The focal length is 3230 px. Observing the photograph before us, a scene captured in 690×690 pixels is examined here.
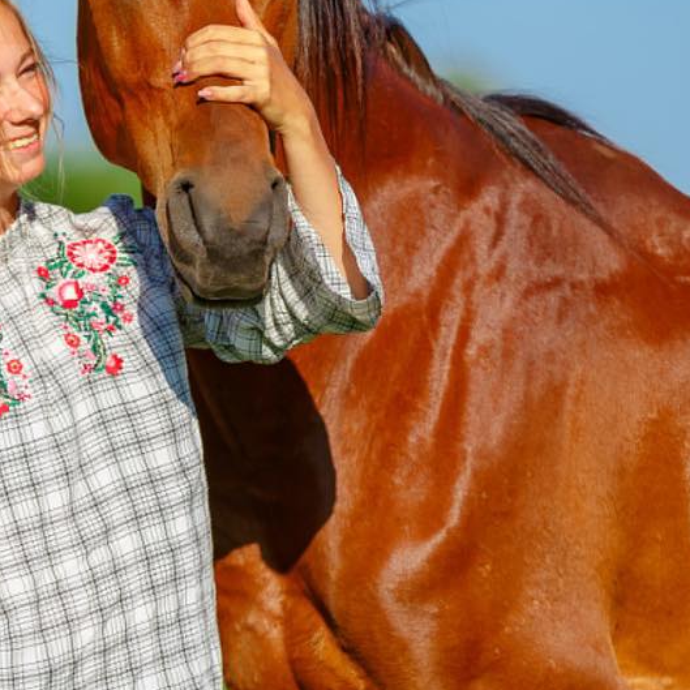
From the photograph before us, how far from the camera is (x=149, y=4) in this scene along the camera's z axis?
5.68 meters

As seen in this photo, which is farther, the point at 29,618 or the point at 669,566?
the point at 669,566

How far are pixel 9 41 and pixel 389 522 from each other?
131 cm

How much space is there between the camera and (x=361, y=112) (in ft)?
21.7

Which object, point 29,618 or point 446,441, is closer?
point 29,618

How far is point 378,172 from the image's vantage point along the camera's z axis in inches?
266

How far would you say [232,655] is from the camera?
6.46 metres

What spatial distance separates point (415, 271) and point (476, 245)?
0.16m

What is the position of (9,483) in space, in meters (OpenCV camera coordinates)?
(-0.53, 0.22, 5.13)

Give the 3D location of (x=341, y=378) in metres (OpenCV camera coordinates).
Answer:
(-0.01, 0.07, 6.49)

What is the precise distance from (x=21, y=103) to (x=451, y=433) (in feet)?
4.33

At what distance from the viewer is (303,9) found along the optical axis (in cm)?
618

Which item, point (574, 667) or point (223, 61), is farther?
point (574, 667)

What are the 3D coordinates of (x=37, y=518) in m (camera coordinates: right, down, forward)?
(-0.49, 0.28, 5.16)

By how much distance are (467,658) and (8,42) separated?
150cm

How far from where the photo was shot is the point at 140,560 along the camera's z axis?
5296mm

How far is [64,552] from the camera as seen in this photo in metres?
5.18

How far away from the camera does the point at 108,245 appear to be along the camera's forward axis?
18.7 ft

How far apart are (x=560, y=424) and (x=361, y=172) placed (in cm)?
72

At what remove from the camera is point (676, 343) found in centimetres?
665

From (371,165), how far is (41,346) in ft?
5.16
